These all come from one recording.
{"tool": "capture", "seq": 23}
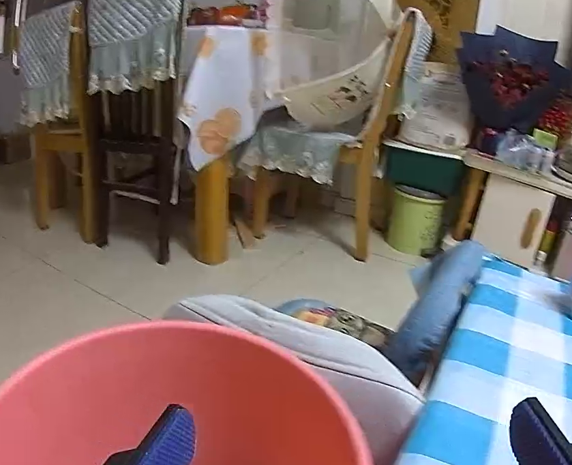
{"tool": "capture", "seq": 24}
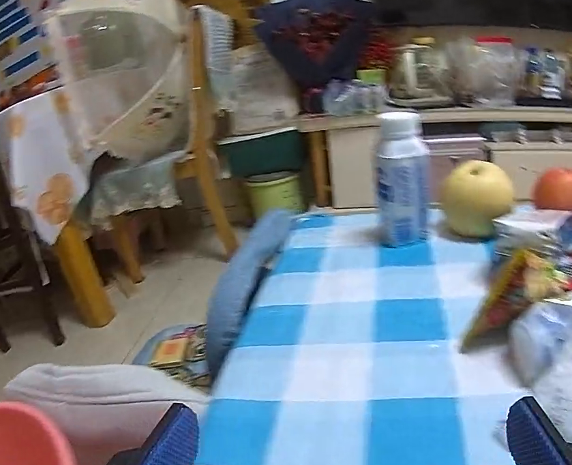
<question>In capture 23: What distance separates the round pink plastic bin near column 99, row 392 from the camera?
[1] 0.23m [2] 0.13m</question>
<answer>[1]</answer>
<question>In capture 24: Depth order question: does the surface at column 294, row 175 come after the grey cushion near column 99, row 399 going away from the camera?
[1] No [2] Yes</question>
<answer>[2]</answer>
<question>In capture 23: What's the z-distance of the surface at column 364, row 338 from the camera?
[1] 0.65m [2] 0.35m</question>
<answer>[1]</answer>
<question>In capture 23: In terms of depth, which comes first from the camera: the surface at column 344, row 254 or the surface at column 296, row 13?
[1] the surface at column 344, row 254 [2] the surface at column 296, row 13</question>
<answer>[2]</answer>
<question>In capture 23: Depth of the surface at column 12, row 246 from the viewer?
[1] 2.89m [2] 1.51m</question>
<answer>[2]</answer>
